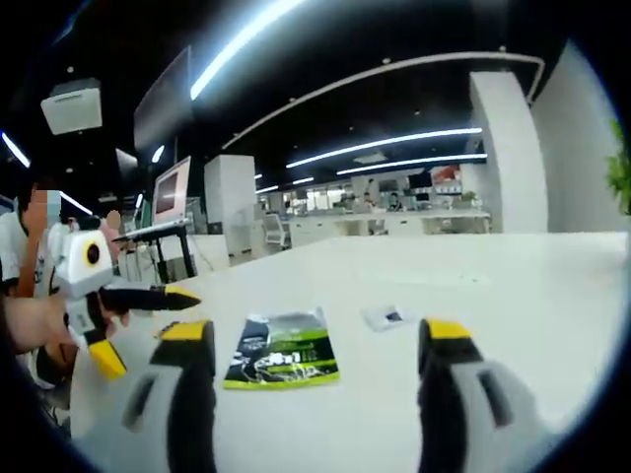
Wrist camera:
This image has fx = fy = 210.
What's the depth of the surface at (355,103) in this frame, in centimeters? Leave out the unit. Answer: 298.3
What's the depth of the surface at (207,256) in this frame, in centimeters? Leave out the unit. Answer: 190.7
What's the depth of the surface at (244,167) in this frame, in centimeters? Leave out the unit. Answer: 474.8
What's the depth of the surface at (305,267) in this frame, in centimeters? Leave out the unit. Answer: 62.1
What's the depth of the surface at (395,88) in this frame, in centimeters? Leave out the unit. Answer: 240.2
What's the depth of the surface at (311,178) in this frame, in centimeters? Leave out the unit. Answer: 501.9
